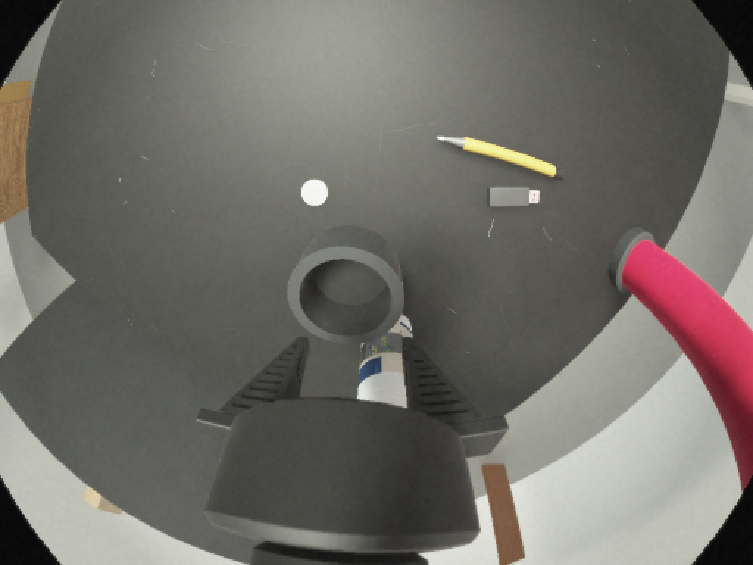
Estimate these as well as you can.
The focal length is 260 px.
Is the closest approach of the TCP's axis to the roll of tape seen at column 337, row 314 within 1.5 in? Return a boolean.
false
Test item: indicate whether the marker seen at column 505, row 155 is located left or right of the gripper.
right
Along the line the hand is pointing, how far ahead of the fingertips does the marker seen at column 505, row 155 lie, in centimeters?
11.5 cm
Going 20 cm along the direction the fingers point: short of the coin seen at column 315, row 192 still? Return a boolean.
false
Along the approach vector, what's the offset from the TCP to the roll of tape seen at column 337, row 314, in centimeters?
11.4 cm
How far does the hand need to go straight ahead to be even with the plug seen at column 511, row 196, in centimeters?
11.9 cm
